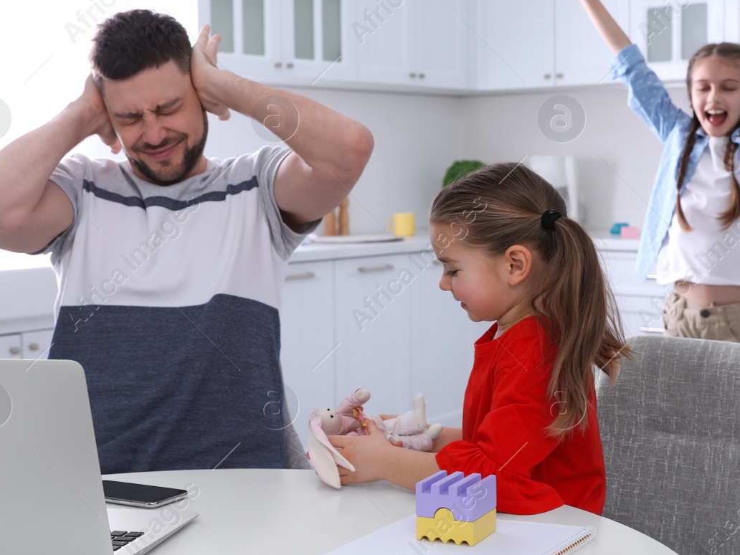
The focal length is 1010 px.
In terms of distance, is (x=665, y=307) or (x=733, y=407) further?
(x=665, y=307)

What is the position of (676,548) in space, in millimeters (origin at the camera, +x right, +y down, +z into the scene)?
(415, 366, 1352)

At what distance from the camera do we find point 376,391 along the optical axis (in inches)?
150

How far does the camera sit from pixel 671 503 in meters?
1.36

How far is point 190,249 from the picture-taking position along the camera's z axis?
66.8 inches

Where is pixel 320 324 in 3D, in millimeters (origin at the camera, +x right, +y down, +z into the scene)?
(-173, 166, 3584)

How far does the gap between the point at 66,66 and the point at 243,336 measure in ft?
7.25

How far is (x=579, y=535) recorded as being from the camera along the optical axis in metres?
1.04

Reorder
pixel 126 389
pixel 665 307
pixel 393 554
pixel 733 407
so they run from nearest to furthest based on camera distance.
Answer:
pixel 393 554 < pixel 733 407 < pixel 126 389 < pixel 665 307

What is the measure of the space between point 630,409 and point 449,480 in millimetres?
448

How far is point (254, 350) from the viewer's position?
1692 mm

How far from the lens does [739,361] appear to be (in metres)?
1.31

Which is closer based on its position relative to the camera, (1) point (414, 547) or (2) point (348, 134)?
(1) point (414, 547)

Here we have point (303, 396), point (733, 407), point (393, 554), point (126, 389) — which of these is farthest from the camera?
point (303, 396)

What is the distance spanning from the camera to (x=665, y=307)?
2.78m

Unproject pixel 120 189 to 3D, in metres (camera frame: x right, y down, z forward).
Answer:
(-0.42, -0.15, 1.73)

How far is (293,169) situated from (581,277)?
591 mm

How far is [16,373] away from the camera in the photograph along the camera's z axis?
0.91m

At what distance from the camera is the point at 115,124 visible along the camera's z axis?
169cm

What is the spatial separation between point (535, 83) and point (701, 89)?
1.65 m

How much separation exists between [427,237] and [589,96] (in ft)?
3.36

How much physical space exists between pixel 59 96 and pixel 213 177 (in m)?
2.00

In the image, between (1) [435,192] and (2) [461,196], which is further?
(1) [435,192]
